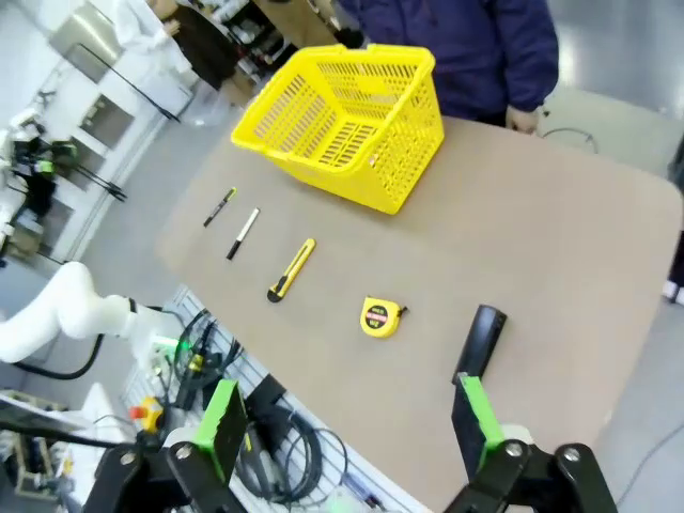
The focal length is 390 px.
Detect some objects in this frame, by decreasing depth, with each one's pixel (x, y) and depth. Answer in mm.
yellow plastic basket: [360, 126], 817 mm
yellow utility knife: [279, 290], 734 mm
yellow tape measure: [379, 317], 590 mm

